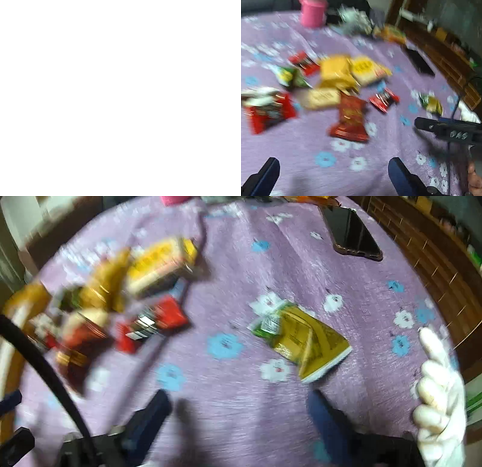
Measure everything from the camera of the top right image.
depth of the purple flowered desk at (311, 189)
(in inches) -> Maybe 5 in.
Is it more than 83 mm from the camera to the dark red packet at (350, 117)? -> Yes
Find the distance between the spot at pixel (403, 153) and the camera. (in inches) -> Approximately 8 in.
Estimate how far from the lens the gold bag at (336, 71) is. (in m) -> Estimated at 0.23 m.
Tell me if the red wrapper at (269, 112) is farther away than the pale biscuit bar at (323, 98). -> No
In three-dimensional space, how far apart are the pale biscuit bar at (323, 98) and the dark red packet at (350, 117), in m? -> The distance is about 0.06 m.
